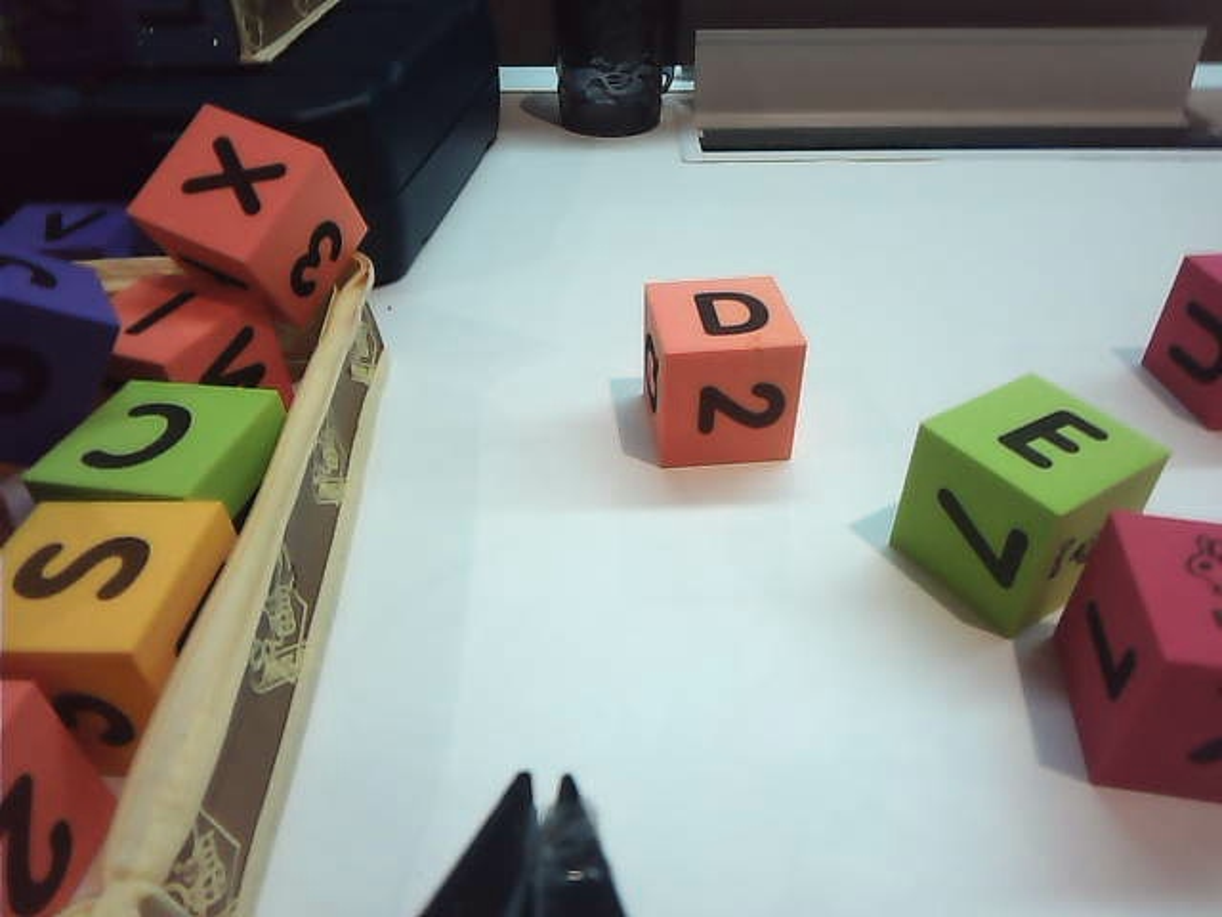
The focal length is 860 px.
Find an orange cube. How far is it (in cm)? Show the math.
Location: (724, 369)
Edge pixels: (720, 280), (730, 463)
Size in pixels = √((730 − 720)² + (463 − 280)²) = 183 px
Actual size ≈ 6.9 cm
Depth = focal length × actual size ÷ size in pixels = 860 × 6.9 ÷ 183 = 32.4 cm
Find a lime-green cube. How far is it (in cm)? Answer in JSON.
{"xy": [1026, 497], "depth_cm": 23.6}
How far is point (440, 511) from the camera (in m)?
0.305
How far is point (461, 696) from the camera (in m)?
0.244
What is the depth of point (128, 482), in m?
0.235
